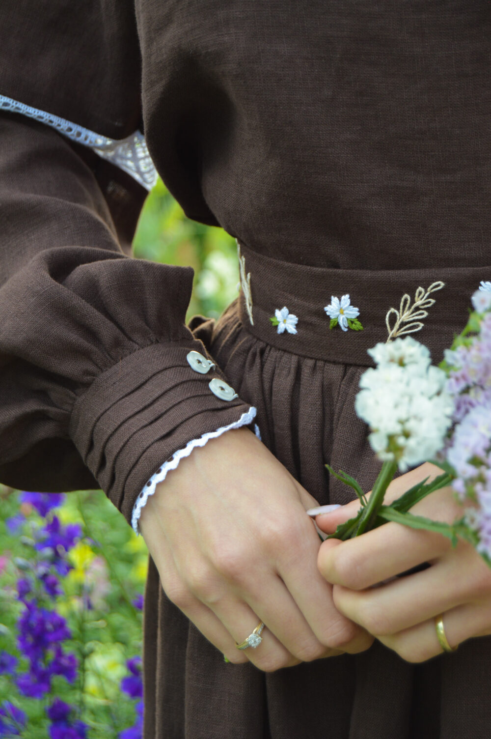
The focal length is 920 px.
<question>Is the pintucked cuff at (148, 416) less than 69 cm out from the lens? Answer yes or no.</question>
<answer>yes</answer>
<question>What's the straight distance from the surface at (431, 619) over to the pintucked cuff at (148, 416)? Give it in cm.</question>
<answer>17.2 cm</answer>
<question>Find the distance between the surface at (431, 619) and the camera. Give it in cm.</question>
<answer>41.1 cm</answer>
